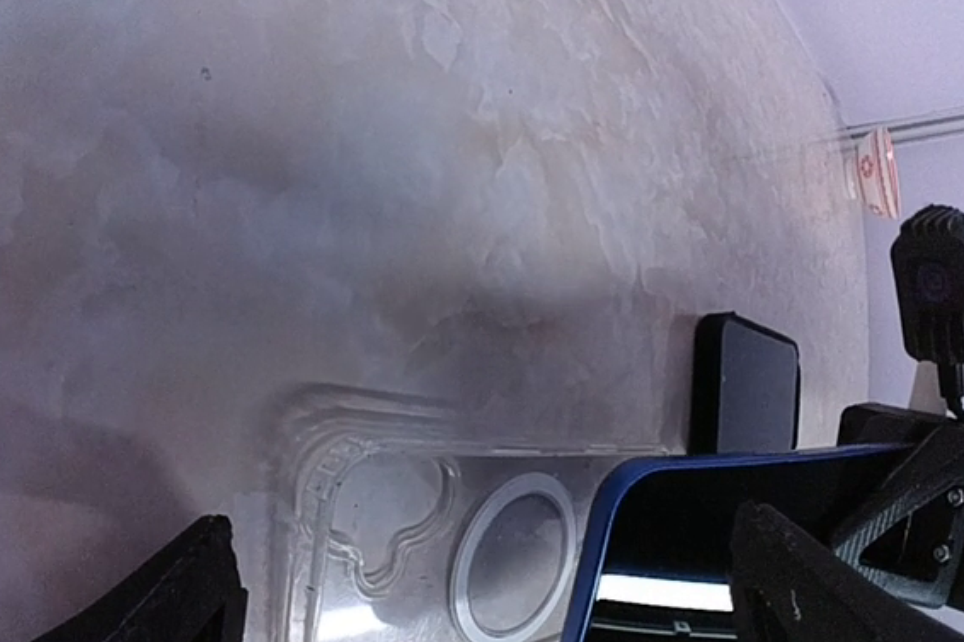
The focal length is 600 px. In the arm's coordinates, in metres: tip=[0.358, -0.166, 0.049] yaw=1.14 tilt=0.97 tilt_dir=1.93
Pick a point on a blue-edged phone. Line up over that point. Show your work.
Blue-edged phone: pixel (651, 588)
Spot straight below the gripper: (346, 507)
Offset right in the picture ≈ 0.047 m
Offset up in the picture ≈ -0.021 m
Picture right, in the arm's axes = (cos(yaw), sin(yaw)) = (cos(1.14), sin(1.14)) = (0.418, 0.909)
Picture up, in the arm's axes = (-sin(yaw), cos(yaw)) = (-0.909, 0.418)
Move = offset right * picture right + offset up * picture up = 0.047 * (0.418, 0.909) + (-0.021) * (-0.909, 0.418) = (0.039, 0.034) m
Target = tip + move = (0.358, -0.166) + (0.039, 0.034) = (0.397, -0.132) m
Length of the move = sqrt(0.039^2 + 0.034^2) = 0.052 m
Lined up to begin with (within 0.02 m)? 0.052 >= 0.02, so no
